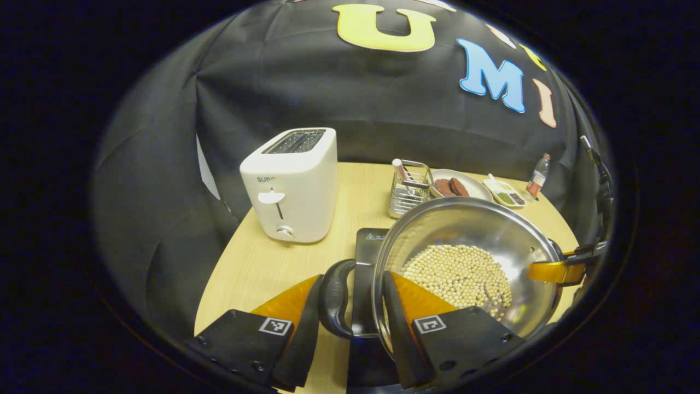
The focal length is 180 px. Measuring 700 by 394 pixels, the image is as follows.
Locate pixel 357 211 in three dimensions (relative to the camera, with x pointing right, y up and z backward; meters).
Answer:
(0.016, -0.030, -0.400)

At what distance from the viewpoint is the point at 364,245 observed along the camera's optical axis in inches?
9.91

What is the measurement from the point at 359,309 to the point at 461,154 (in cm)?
65.1

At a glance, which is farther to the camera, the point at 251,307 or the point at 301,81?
the point at 301,81

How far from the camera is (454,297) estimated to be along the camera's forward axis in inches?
5.99

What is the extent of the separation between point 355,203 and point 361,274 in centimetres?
23.6

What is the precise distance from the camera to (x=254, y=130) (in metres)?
0.51

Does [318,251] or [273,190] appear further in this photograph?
[318,251]

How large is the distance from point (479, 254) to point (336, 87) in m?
0.58

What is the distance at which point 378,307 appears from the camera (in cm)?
10.2

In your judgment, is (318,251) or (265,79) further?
(265,79)

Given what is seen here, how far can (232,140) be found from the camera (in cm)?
52.3

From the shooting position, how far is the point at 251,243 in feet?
0.99

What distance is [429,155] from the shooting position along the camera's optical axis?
22.22 inches

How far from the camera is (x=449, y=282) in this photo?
0.17 meters

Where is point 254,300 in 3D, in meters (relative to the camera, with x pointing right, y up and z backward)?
(-0.152, -0.180, -0.200)

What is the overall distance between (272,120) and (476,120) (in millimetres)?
719
